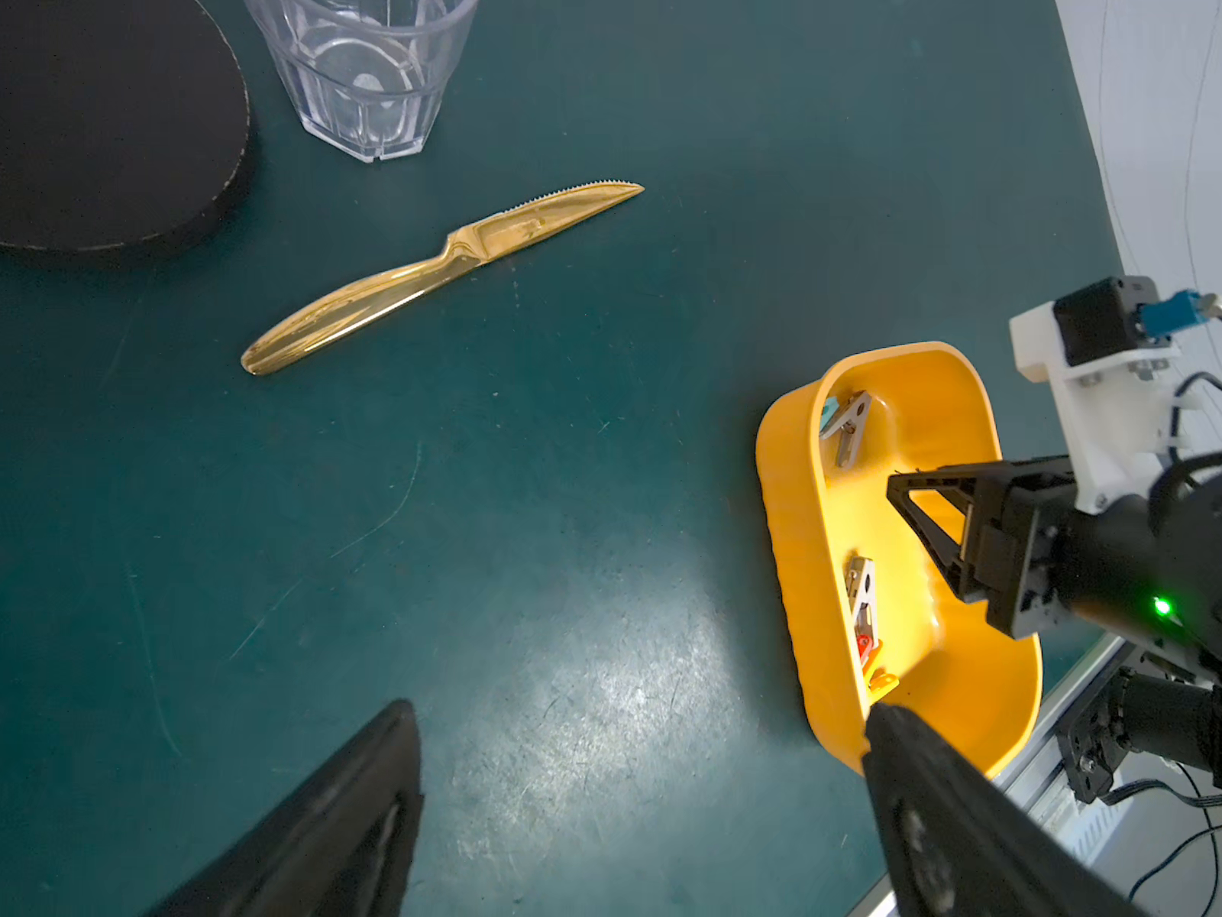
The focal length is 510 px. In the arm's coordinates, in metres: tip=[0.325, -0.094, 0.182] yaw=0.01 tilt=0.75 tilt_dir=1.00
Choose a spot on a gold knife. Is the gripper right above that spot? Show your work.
Gold knife: at (518, 227)
Where the gripper would land: (491, 609)
Error right in the picture ≈ 0.005 m
Error up in the picture ≈ 0.182 m
Picture right, in the arm's axes = (cos(yaw), sin(yaw)) = (cos(0.01), sin(0.01)) = (1.000, 0.010)
Picture up, in the arm's axes = (-sin(yaw), cos(yaw)) = (-0.010, 1.000)
Move = error right × picture right + error up × picture up = 0.005 × (1.000, 0.010) + 0.182 × (-0.010, 1.000) = (0.003, 0.182) m
Target = tip + move = (0.325, -0.094) + (0.003, 0.182) = (0.328, 0.088) m
Length of the move = √(0.003² + 0.182²) = 0.182 m
Lined up (within 0.02 m)? 0.182 ≥ 0.02, so no
